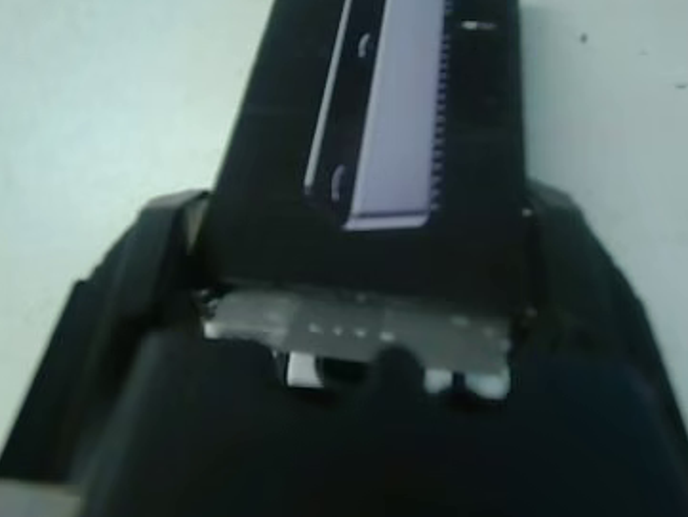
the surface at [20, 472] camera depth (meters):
0.061
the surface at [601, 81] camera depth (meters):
0.176
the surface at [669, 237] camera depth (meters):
0.169
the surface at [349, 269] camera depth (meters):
0.091
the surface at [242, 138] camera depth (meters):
0.105
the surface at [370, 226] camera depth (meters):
0.095
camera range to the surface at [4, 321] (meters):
0.202
